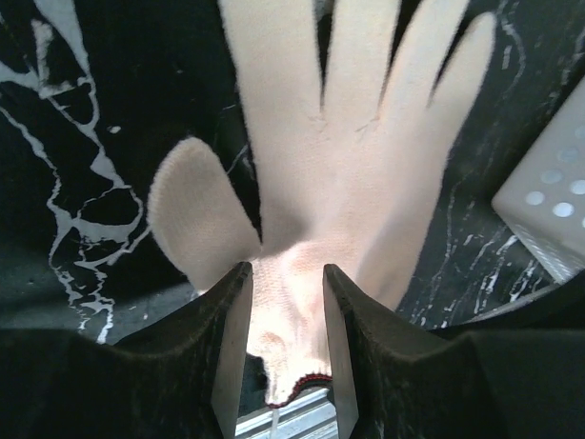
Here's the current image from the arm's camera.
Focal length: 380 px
Distance of the spot at (565, 401) from the lens in metres? Reply in plain English.

I'd say 0.031 m.

Who's closer to the camera, the spot at (119, 215) or the spot at (10, 117)? Reply in plain English.

The spot at (10, 117) is the nearer one.

Tell me the distance between the camera and the spot at (498, 324). (Unit: metres) Reply in plain English.

About 0.186 m from the camera.

Less than 0.26 m between the lens and the spot at (139, 292)?

Yes

